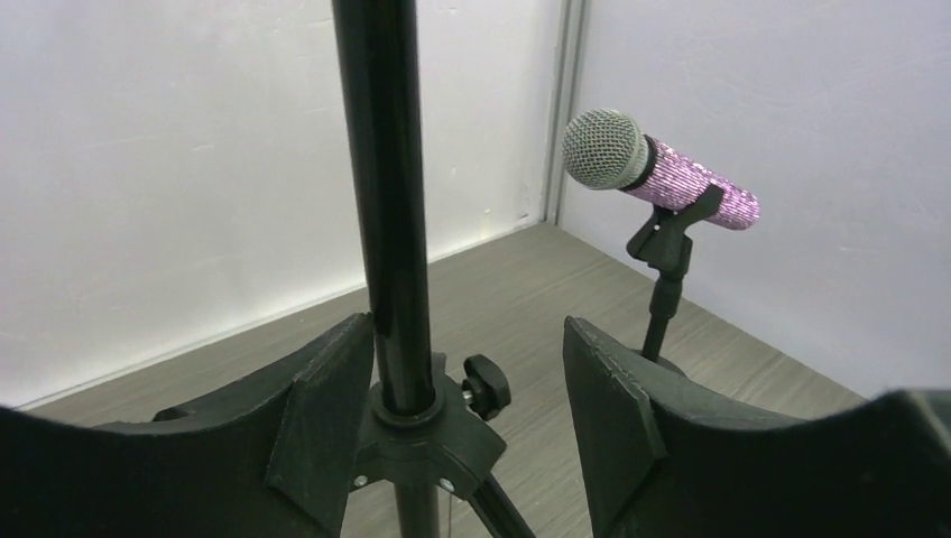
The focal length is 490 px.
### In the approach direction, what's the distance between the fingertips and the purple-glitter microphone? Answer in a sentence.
Depth-wise, along the approach, the purple-glitter microphone lies in front of the fingers by 156 mm.

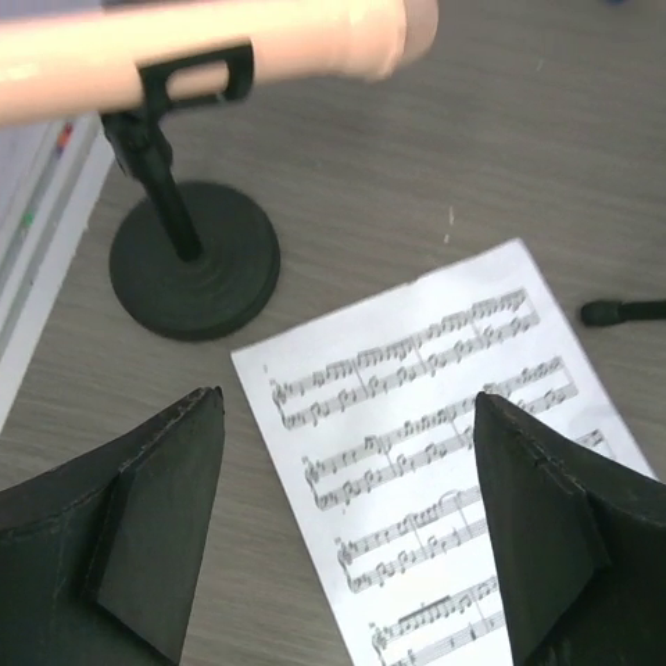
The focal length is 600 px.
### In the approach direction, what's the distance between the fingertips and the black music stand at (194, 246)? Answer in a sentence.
Depth-wise, along the approach, the black music stand at (194, 246) lies in front of the fingers by 199 mm.

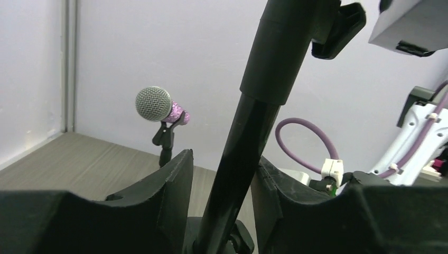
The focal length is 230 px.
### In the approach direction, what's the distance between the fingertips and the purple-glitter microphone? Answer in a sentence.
Depth-wise, along the approach, the purple-glitter microphone lies in front of the fingers by 144 mm.

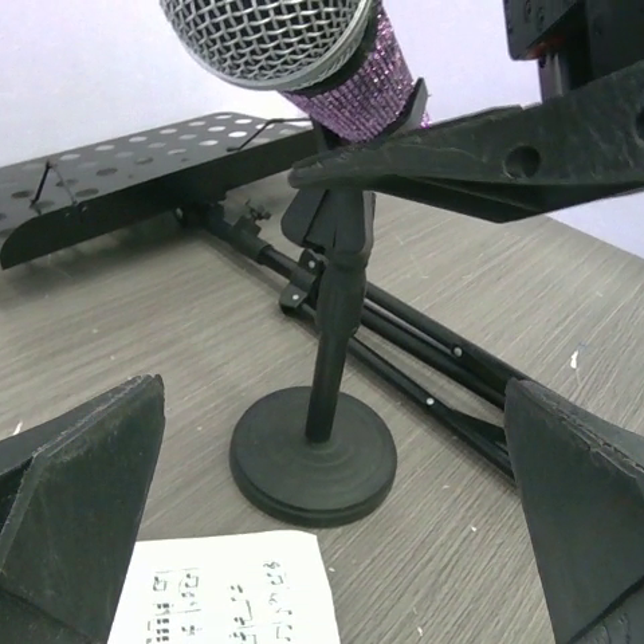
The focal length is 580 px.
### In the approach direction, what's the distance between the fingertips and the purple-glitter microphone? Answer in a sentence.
Depth-wise, along the approach, the purple-glitter microphone lies in front of the fingers by 53 mm.

